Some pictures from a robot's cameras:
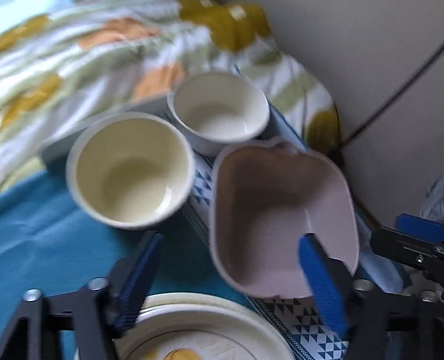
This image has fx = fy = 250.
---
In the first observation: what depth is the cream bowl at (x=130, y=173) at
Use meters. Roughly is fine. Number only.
0.25

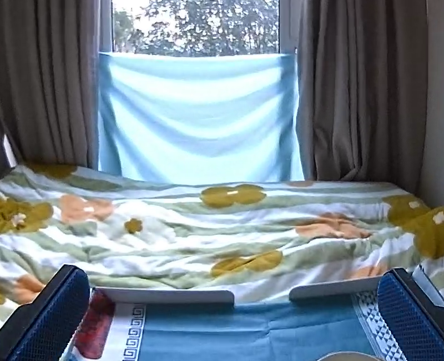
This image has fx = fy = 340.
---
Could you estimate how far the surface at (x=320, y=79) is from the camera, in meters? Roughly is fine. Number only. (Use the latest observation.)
1.51

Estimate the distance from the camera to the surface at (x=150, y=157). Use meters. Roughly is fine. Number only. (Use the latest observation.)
1.75

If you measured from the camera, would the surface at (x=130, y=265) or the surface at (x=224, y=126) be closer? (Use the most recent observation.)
surface at (x=130, y=265)

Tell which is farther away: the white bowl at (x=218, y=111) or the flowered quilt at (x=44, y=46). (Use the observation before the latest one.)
flowered quilt

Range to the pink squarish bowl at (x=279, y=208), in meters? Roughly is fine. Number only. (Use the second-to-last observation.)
0.29

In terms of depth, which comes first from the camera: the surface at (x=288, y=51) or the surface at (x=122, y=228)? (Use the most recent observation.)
surface at (x=122, y=228)

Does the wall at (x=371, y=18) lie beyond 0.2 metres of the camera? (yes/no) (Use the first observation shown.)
yes

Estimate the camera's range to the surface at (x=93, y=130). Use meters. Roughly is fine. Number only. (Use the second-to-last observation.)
0.22

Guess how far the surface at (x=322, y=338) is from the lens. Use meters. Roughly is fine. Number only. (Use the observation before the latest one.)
0.22

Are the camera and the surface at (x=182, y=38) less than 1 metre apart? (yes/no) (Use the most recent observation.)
no

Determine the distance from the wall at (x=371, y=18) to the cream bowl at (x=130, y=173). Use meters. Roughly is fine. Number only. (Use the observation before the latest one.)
0.85

